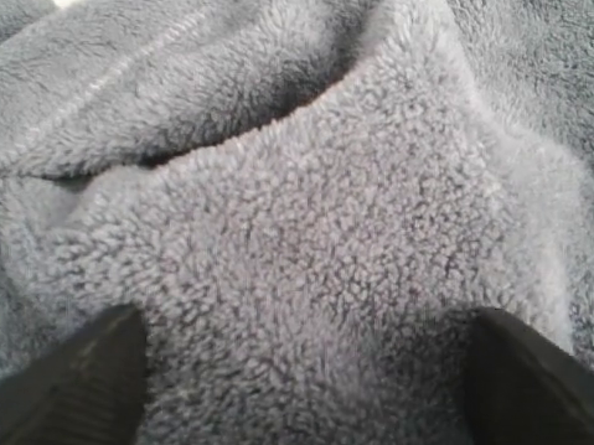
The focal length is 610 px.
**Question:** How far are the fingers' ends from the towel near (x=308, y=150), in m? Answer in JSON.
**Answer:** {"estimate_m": 0.046}

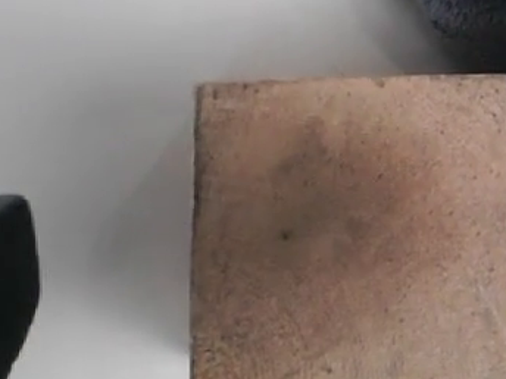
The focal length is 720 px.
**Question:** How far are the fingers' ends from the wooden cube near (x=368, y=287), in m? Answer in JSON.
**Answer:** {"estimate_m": 0.039}

